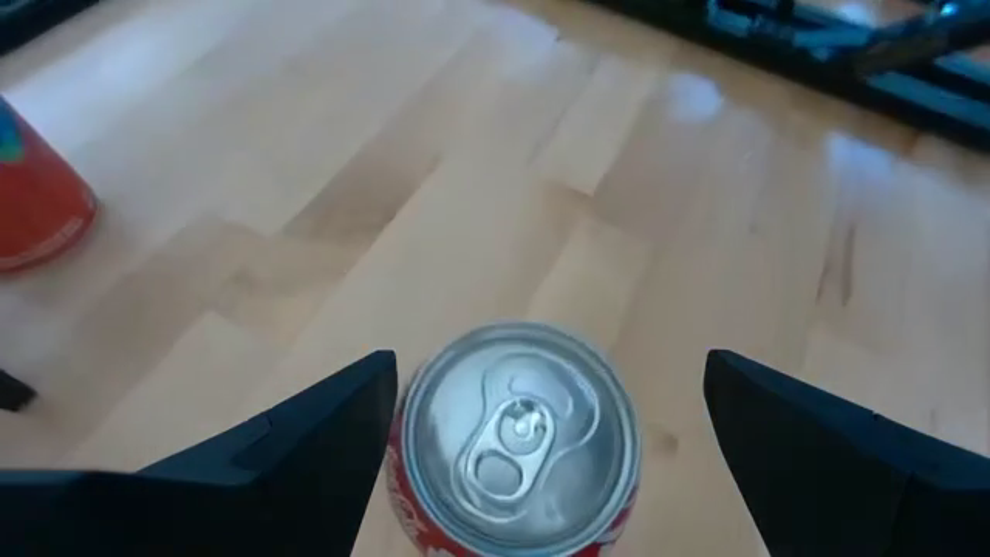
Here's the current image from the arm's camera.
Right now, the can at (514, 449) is 20 mm from the gripper tips.
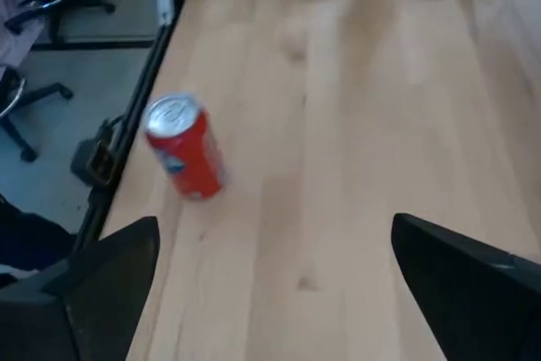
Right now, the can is 208 mm from the gripper tips.
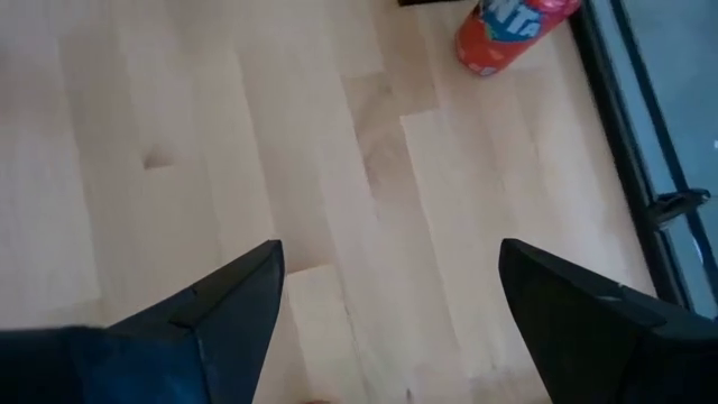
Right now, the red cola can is 289 mm from the gripper tips.
